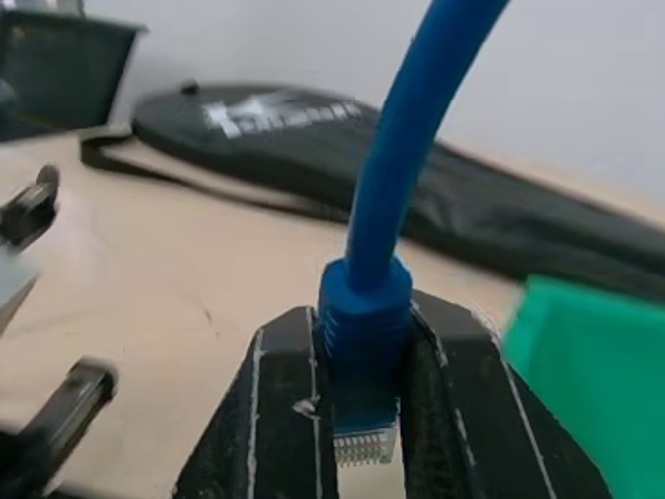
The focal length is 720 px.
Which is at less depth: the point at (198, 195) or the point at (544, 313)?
Measured from the camera, the closer of the point at (198, 195) and the point at (544, 313) is the point at (544, 313).
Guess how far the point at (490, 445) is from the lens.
In this image, the depth of the point at (490, 445) is roughly 6.6 centimeters.
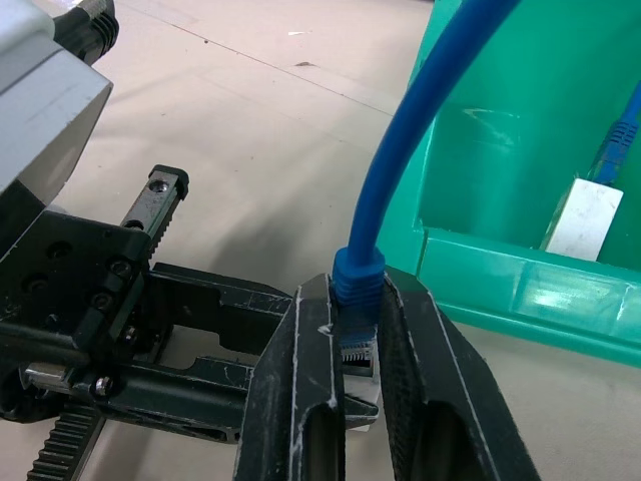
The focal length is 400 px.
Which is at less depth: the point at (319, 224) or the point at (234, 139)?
Measured from the camera, the closer of the point at (319, 224) and the point at (234, 139) is the point at (319, 224).
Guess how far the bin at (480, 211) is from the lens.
In this image, the depth of the bin at (480, 211) is roughly 17.9 centimeters.
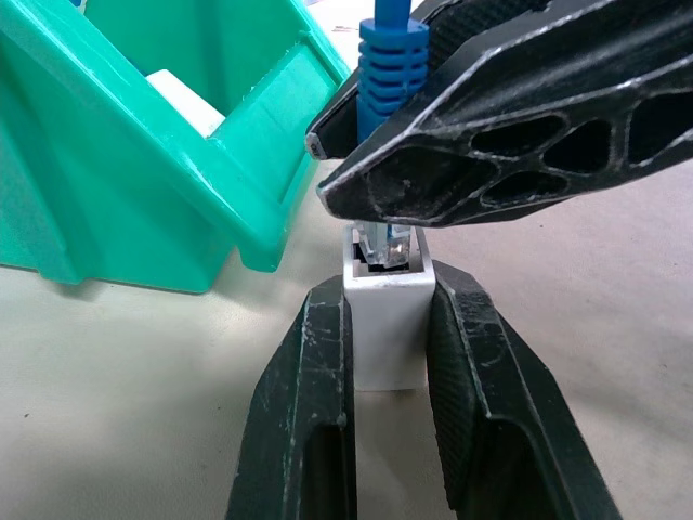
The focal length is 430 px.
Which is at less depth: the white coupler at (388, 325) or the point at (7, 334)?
Measured from the camera, the closer of the white coupler at (388, 325) and the point at (7, 334) is the white coupler at (388, 325).
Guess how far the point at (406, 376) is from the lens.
In this image, the depth of the point at (406, 376) is roughly 9.2 centimeters.
